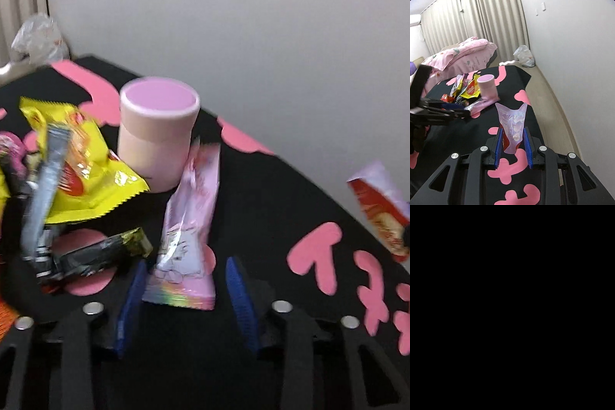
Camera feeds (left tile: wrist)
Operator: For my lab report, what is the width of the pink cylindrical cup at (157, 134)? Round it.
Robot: 5 cm wide.
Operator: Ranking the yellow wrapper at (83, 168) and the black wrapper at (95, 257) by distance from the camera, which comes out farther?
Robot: I'd go with the yellow wrapper.
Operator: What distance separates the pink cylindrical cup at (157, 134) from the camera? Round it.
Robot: It's about 13 cm away.
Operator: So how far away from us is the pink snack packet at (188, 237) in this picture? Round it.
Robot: Looks like 13 cm.
